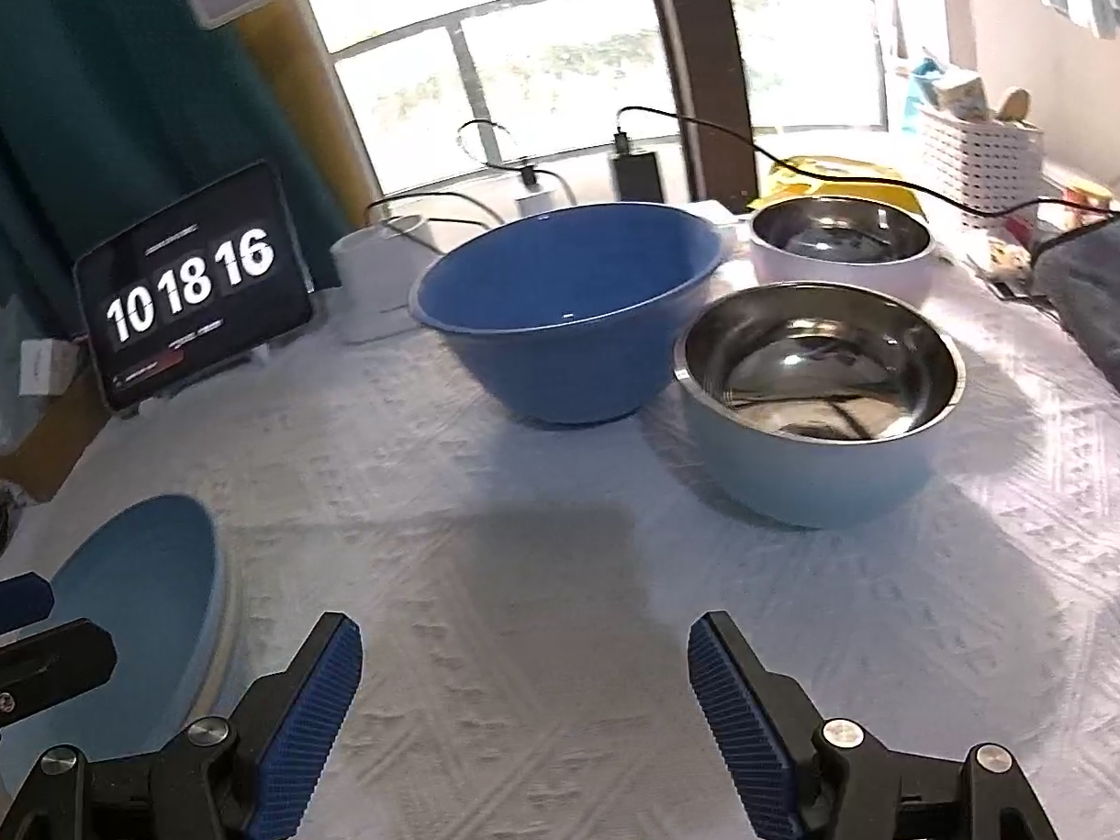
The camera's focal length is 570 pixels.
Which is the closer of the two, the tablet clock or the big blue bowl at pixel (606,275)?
The tablet clock and the big blue bowl at pixel (606,275) differ in depth, and the closer of them is the big blue bowl.

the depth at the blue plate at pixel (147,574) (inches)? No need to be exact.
The distance from the camera to the blue plate at pixel (147,574) is 11in.

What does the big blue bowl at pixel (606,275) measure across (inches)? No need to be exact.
A gripper closing on the big blue bowl at pixel (606,275) needs an opening of about 4in.

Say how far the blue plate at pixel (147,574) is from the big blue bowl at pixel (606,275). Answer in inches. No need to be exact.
The estimated distance from the big blue bowl at pixel (606,275) to the blue plate at pixel (147,574) is 13in.

